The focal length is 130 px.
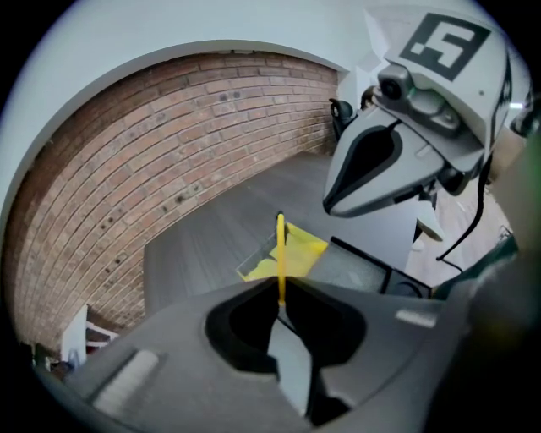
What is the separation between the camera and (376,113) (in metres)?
0.079

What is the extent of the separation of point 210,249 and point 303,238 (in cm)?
30.7

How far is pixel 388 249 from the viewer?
0.939ft

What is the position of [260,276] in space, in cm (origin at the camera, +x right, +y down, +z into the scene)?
(-3.5, 15.7, 30.5)

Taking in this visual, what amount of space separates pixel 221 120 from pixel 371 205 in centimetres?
67.1

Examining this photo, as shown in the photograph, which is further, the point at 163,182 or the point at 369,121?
the point at 163,182

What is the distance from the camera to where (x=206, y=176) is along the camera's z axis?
570 millimetres

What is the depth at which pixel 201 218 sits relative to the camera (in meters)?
0.532

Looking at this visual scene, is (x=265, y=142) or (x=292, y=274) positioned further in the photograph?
(x=265, y=142)

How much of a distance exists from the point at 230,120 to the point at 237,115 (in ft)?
0.147

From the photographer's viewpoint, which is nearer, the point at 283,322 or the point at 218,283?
the point at 283,322

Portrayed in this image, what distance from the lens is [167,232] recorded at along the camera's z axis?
504mm

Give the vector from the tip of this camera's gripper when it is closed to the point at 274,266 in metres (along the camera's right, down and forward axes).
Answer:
(-0.009, 0.082, 0.211)

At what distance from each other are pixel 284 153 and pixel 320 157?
0.802 ft

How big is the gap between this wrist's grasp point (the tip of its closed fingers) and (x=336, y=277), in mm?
172

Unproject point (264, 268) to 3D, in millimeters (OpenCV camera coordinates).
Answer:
(-27, 141, 323)

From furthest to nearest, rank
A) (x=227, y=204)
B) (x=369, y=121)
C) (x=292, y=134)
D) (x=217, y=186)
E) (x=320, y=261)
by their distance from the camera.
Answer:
1. (x=292, y=134)
2. (x=217, y=186)
3. (x=227, y=204)
4. (x=320, y=261)
5. (x=369, y=121)

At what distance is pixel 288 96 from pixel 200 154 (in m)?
0.636

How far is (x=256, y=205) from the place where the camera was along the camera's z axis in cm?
52.6

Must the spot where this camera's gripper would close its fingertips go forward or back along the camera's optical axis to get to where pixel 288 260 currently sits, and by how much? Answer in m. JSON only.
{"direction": "forward", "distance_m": 0.216}

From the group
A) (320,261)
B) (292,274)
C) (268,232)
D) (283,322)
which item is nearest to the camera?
(283,322)

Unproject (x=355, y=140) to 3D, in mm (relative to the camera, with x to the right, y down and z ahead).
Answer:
(79, -72, 102)

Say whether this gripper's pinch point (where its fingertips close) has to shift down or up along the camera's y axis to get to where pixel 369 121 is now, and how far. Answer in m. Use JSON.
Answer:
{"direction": "up", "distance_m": 0.141}

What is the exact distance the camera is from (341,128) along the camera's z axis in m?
0.707

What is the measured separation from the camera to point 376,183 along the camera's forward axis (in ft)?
0.268

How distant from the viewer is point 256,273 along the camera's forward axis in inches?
12.35

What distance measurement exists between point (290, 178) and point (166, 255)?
653mm
